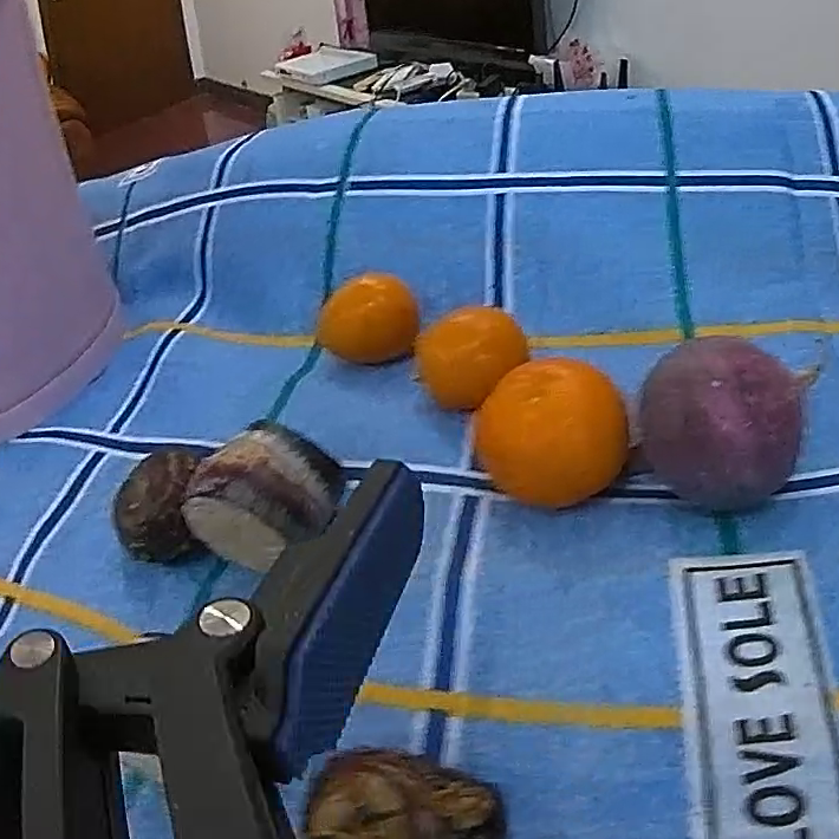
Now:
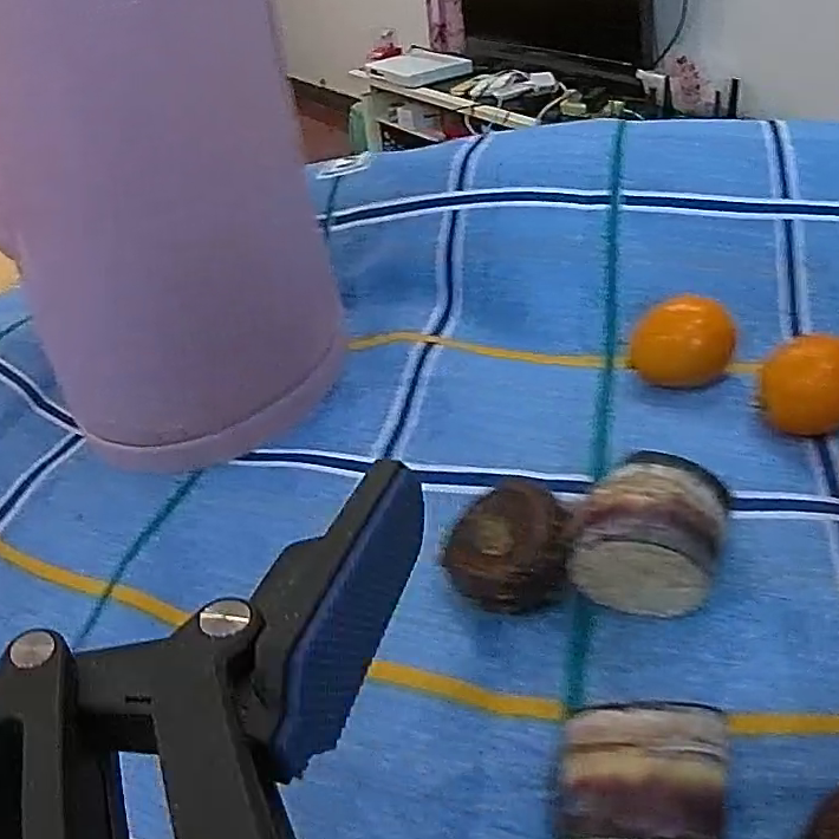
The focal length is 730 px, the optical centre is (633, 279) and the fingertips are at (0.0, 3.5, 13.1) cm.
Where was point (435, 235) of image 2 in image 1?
[195, 231]
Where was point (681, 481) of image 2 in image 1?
[272, 446]
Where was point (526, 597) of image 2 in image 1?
[159, 548]
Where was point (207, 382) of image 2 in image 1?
out of view
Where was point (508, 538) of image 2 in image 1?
[145, 495]
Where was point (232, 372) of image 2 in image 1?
[5, 362]
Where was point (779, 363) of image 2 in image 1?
[434, 336]
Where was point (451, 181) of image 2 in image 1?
[213, 179]
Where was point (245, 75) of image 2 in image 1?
[9, 113]
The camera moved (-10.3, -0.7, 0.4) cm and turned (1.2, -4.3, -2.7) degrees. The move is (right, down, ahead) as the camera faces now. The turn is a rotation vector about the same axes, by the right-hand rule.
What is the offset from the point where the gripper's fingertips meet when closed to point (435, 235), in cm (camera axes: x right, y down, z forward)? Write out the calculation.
Same point in image 1: (195, 231)
Lens distortion: too large to triangulate
Depth by eye ≈ 33.6 cm
Right of the camera ≈ -9.4 cm
Down from the camera ≈ -2.1 cm
Offset = (right, down, depth) - fingertips = (-9.4, -2.1, 33.6) - (0.0, 3.5, 13.1) = (-9.4, -5.6, 20.5) cm
Between the fingers? no
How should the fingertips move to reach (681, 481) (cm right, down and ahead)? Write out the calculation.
Same point in image 1: (272, 446)
Lens distortion: too large to triangulate
Depth by eye ≈ 18.9 cm
Right of the camera ≈ 1.3 cm
Down from the camera ≈ 5.4 cm
Offset = (right, down, depth) - fingertips = (1.3, 5.4, 18.9) - (0.0, 3.5, 13.1) = (1.3, 1.9, 5.8) cm
Between the fingers? no
